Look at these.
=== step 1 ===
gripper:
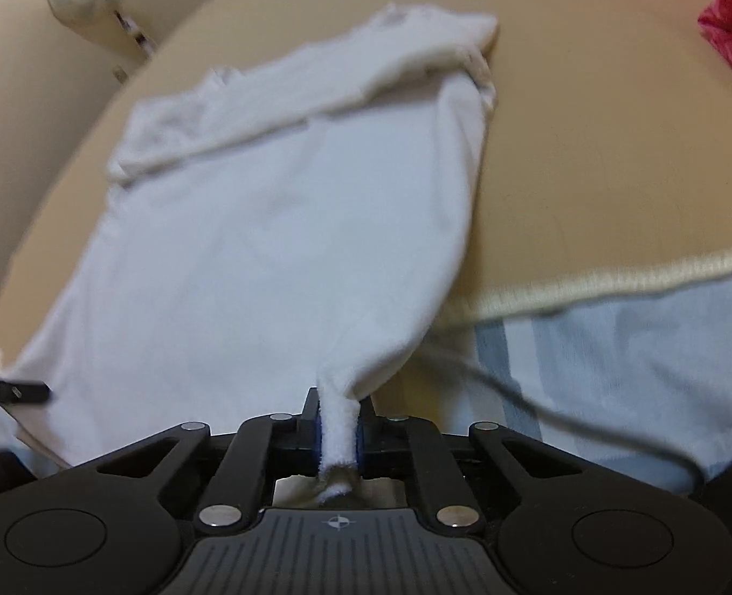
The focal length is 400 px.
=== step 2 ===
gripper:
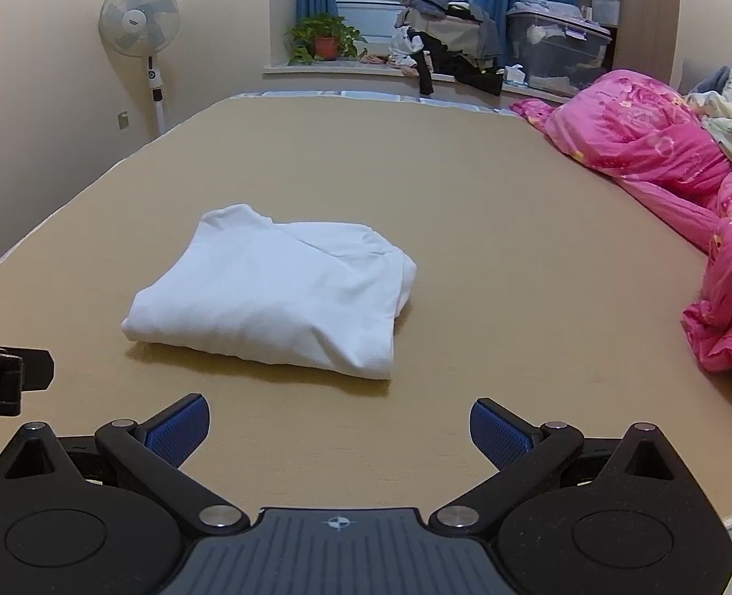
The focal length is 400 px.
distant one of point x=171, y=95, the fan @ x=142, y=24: point x=171, y=95
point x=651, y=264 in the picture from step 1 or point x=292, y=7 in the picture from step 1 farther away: point x=292, y=7 in the picture from step 1
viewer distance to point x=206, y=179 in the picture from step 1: 34.9 cm
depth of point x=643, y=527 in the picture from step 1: 4.6 cm
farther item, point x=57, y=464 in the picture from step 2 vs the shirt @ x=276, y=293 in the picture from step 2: the shirt @ x=276, y=293 in the picture from step 2
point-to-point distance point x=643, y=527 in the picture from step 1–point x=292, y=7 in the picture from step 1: 90.2 cm
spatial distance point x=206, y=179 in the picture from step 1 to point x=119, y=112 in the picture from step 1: 62.0 cm
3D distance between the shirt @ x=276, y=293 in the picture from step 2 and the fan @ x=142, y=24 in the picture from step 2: 184.6 cm
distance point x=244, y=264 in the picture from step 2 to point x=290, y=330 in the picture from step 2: 10.5 cm
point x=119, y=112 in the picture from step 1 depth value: 70.9 cm
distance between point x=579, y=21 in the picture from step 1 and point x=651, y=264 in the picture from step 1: 35.6 cm
